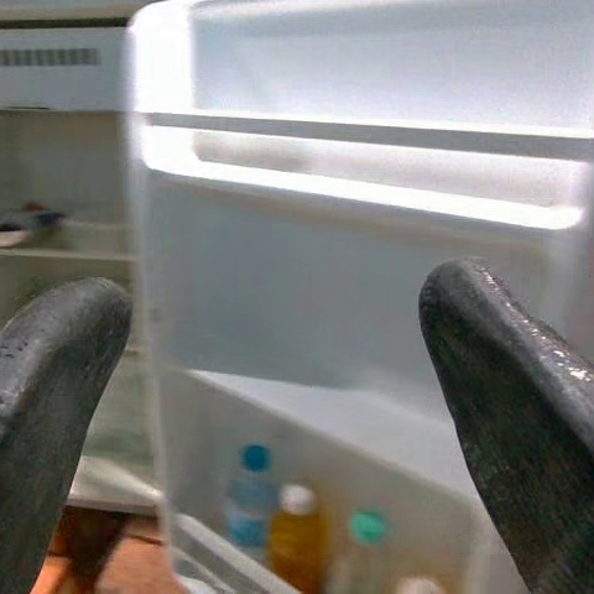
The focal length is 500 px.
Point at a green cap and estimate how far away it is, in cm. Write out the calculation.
Position in the image: (365, 529)
Opposite edges: (350, 527), (385, 527)
Span in the image = 385 − 350 = 35 px
Real span ≈ 3.3 cm
Depth = focal length × real span ÷ span in the image = 500 × 3.3 ÷ 35 = 47.1 cm
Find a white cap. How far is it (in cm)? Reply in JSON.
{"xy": [297, 499], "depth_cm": 52.0}
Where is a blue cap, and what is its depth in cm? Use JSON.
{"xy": [256, 458], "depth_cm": 55.5}
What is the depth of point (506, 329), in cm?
7.5
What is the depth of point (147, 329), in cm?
51.9
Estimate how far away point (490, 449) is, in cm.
7.7
